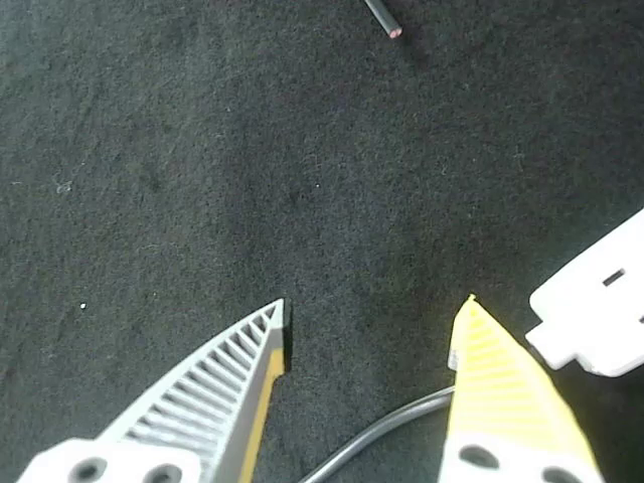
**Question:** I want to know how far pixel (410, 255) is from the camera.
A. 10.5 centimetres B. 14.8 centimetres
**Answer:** B

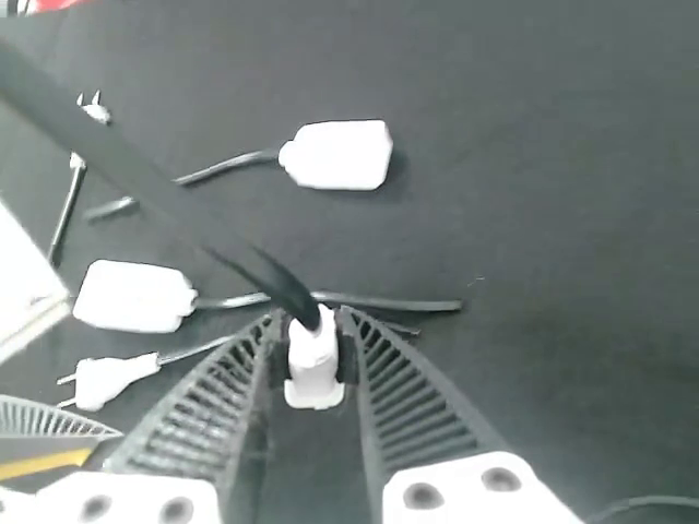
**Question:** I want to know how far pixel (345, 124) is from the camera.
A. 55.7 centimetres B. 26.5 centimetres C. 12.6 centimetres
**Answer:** B

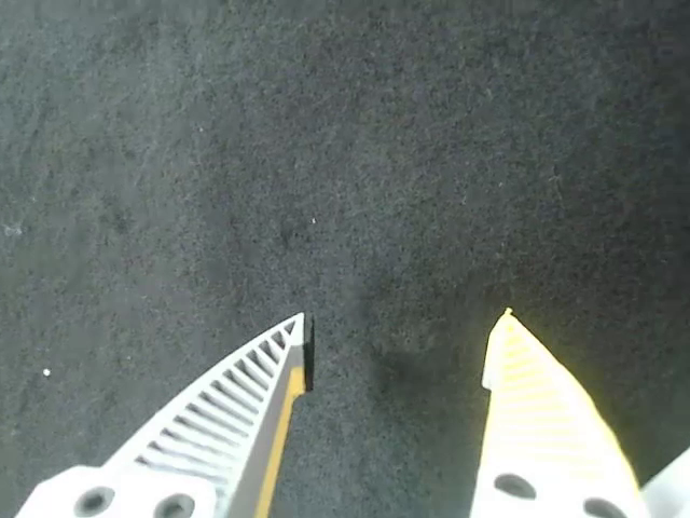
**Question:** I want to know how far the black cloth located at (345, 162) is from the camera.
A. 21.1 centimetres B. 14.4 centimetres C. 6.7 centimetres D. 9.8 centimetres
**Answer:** B

